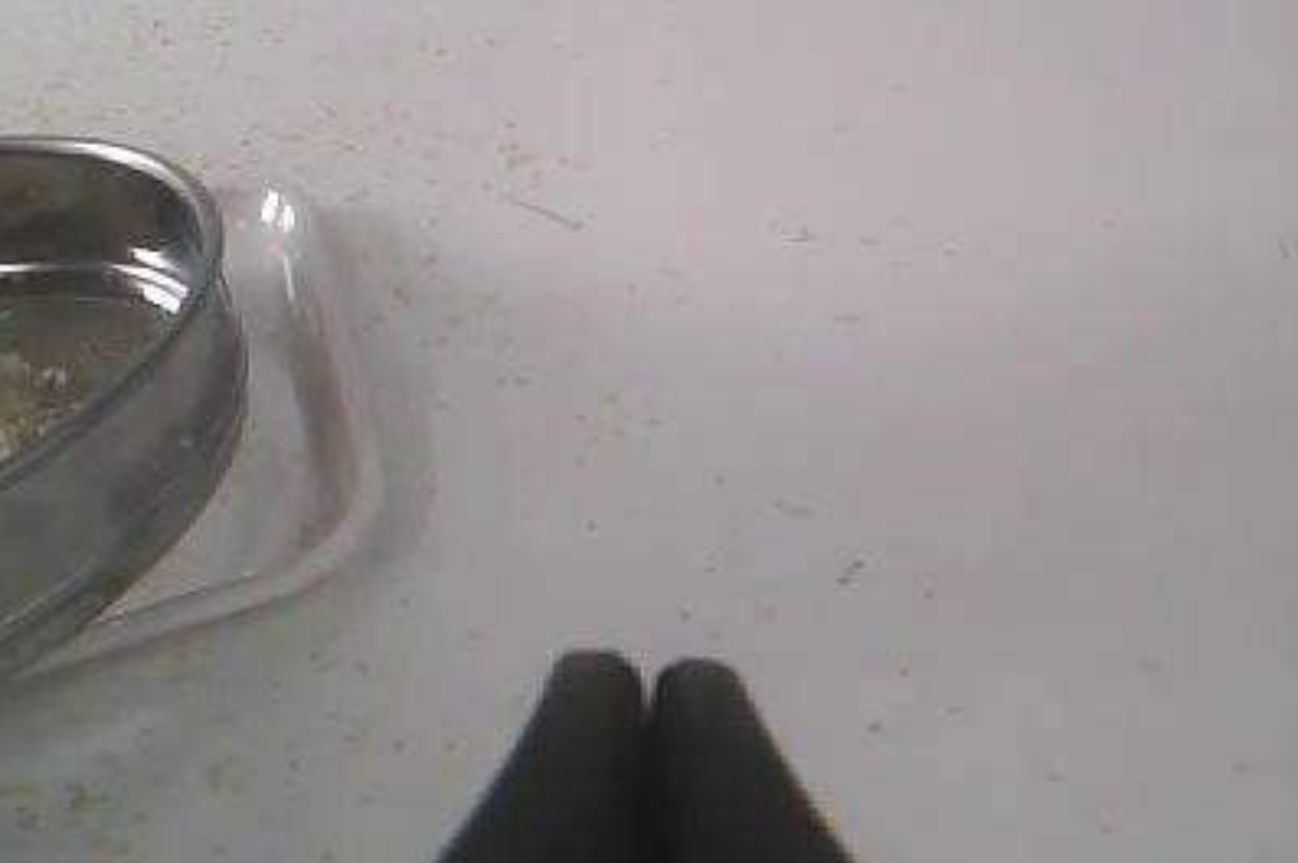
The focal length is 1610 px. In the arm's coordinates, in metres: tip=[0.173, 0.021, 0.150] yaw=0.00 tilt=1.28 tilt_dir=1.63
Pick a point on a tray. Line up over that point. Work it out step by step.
Tray: at (299, 498)
Going straight down, the gripper lands: below the picture
Error right in the picture ~ -0.112 m
Error up in the picture ~ 0.217 m
Picture right, in the arm's axes = (cos(yaw), sin(yaw)) = (cos(0.00), sin(0.00)) = (1.000, 0.000)
Picture up, in the arm's axes = (-sin(yaw), cos(yaw)) = (0.000, 1.000)
Move = error right * picture right + error up * picture up = -0.112 * (1.000, 0.000) + 0.217 * (0.000, 1.000) = (-0.112, 0.217) m
New position = tip + move = (0.173, 0.021) + (-0.112, 0.217) = (0.061, 0.238) m
Distance to move = sqrt((-0.112)**2 + 0.217**2) = 0.244 m
Lined up before moving (within 0.02 m)? 0.244 >= 0.02, so no
